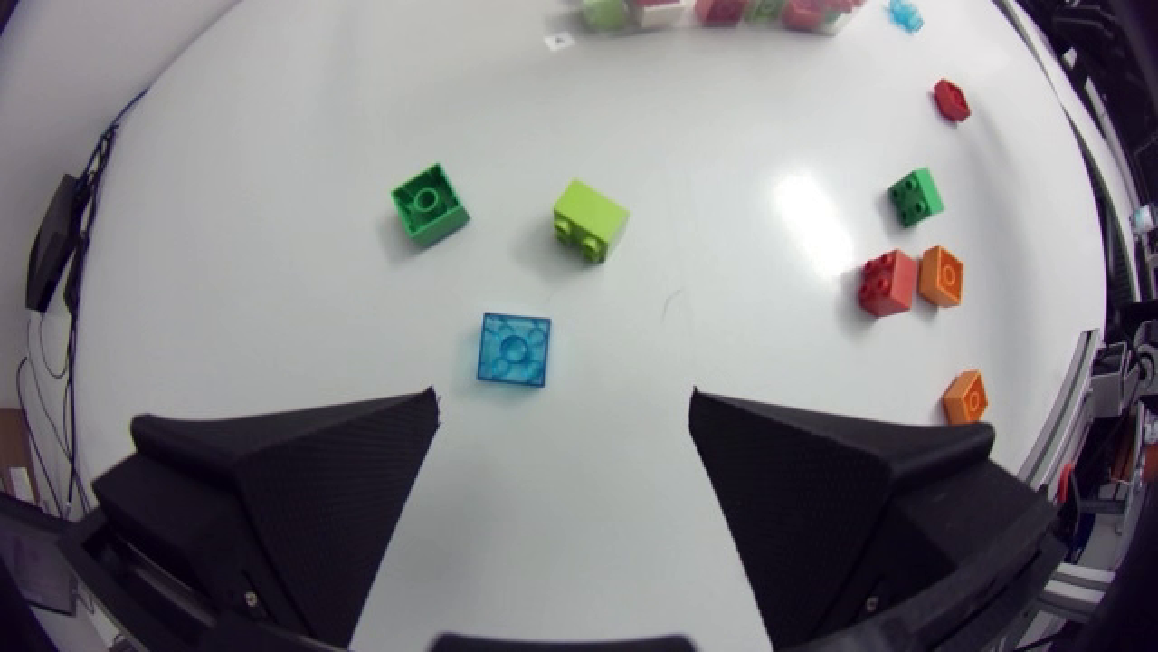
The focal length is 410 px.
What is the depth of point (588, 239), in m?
0.187
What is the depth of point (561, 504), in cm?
19.3
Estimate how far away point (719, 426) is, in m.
0.090
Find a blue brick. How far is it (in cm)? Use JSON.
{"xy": [512, 348], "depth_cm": 18.6}
